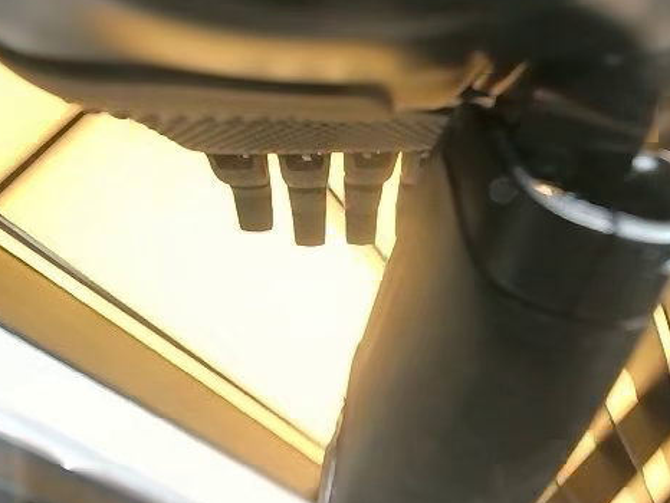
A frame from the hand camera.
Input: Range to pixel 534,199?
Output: About 5.1 cm
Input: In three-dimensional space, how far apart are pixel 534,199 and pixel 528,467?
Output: About 4.7 cm
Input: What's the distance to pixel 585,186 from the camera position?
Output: About 5.7 cm
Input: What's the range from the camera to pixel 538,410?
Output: About 6.3 cm
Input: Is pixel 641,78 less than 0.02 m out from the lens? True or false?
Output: False
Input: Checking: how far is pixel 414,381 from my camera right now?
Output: About 6.8 cm
